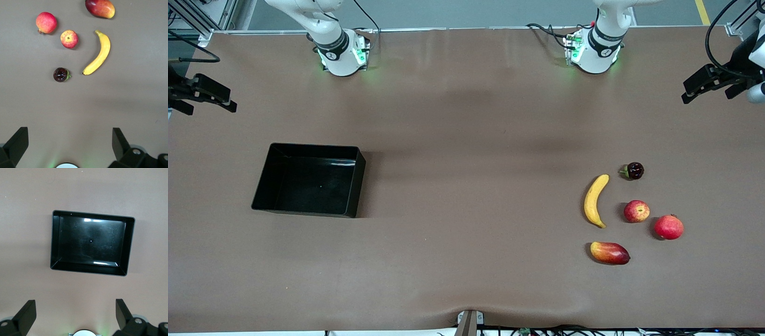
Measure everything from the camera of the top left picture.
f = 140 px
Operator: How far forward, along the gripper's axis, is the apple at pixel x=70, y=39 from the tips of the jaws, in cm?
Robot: 40.0 cm.
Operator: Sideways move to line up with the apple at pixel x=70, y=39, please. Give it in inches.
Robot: Left 1.0 in.
